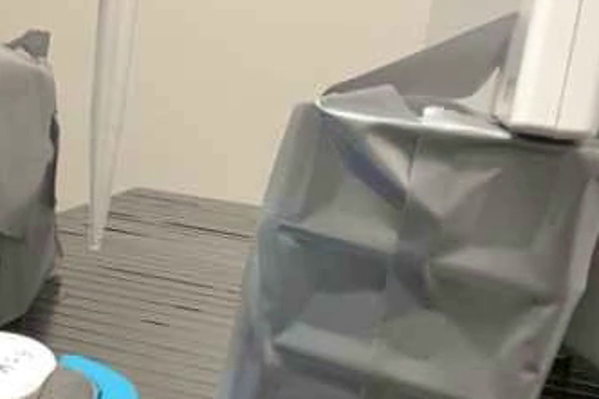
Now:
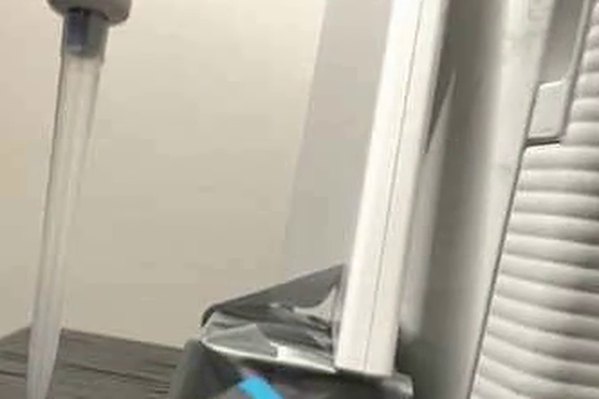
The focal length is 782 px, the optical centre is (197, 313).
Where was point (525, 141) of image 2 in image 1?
out of view
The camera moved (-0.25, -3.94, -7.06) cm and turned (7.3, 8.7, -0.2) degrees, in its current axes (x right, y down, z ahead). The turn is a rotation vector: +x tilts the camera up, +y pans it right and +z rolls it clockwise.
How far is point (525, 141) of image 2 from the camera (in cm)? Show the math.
In image 1: out of view, so can't triangulate
Depth ≈ 28.2 cm
